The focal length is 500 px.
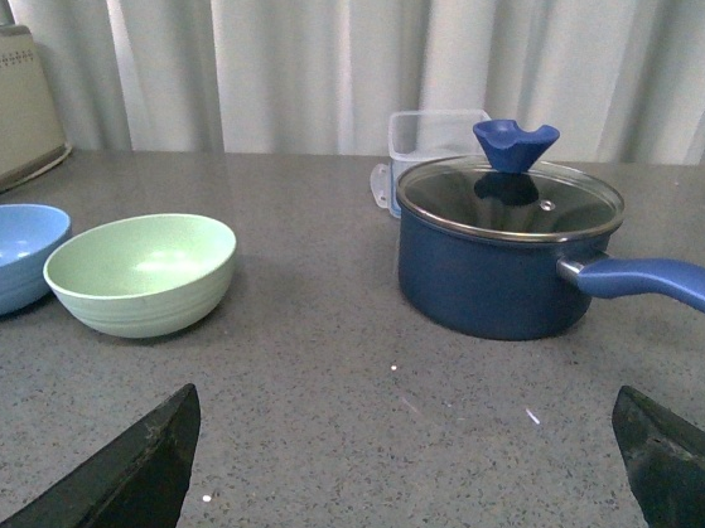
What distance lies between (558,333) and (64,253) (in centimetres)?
38.0

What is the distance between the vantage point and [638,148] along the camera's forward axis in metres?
0.78

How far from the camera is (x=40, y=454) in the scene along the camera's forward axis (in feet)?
0.92

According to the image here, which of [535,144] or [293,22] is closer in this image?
[535,144]

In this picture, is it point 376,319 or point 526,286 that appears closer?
point 526,286

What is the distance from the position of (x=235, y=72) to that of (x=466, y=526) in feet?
2.26

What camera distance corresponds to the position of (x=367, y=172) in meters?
0.72

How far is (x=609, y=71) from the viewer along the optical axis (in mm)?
697

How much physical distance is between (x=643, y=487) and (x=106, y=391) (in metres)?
0.32

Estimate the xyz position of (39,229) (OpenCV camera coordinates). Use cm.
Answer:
(-28.5, -3.1, 45.8)

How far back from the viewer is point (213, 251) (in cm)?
42.5

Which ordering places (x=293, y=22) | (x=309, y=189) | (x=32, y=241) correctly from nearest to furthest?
(x=32, y=241) → (x=309, y=189) → (x=293, y=22)

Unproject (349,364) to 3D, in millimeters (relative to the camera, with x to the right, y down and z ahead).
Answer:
(-2, 70, 348)

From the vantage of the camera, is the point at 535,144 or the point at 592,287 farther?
the point at 535,144

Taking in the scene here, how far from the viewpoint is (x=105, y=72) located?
776 millimetres

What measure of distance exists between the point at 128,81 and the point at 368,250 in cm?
51.4

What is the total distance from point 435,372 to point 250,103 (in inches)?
22.54

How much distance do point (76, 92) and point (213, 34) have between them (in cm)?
24.4

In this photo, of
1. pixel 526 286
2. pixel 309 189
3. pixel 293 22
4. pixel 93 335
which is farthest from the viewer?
pixel 293 22

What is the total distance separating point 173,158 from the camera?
786 mm

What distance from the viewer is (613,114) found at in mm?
738

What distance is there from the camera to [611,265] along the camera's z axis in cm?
30.8

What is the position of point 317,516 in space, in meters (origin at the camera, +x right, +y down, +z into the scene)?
(-0.018, 0.126, 0.245)
